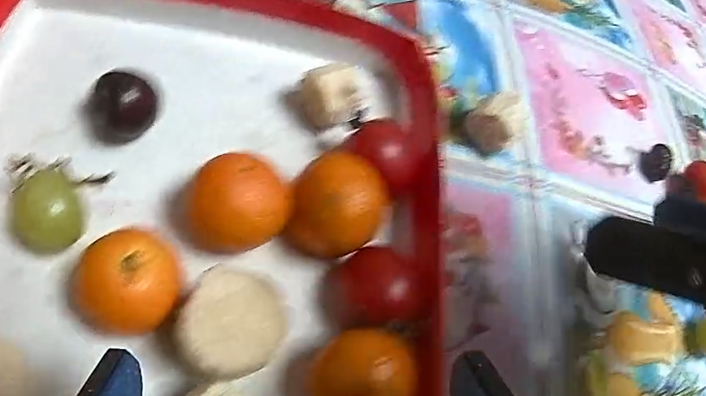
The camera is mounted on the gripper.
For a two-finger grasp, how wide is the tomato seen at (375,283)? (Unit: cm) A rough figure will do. 3 cm
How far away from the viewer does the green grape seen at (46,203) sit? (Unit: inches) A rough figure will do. 6 in
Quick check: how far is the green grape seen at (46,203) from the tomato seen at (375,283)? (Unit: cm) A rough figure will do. 11 cm
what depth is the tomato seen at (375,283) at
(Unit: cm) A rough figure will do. 16 cm
